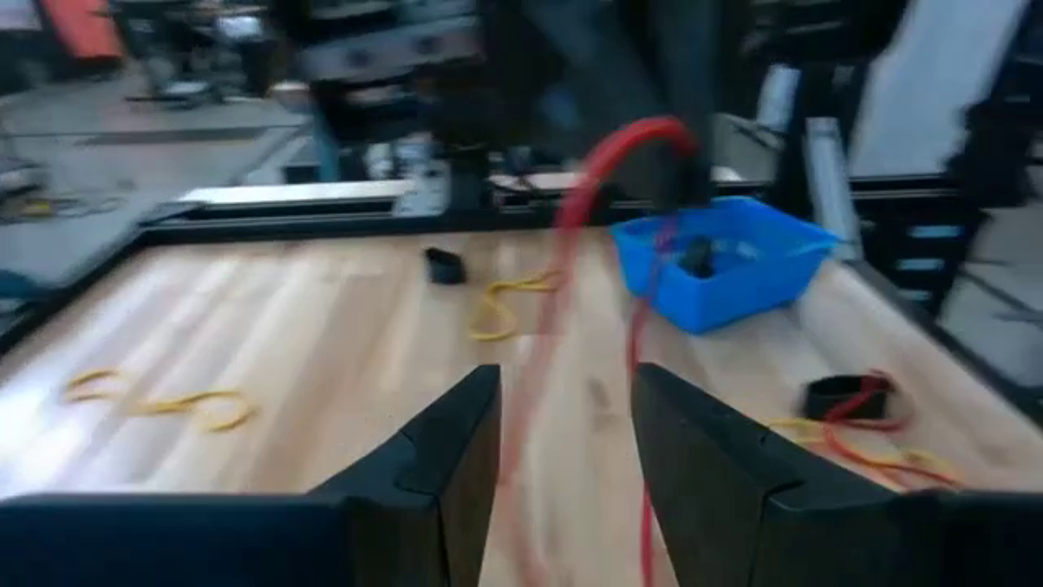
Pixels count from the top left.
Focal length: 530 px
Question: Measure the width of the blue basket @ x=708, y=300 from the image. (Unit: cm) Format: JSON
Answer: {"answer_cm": 11.2}

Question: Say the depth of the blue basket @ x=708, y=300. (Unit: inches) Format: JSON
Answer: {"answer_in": 15.4}

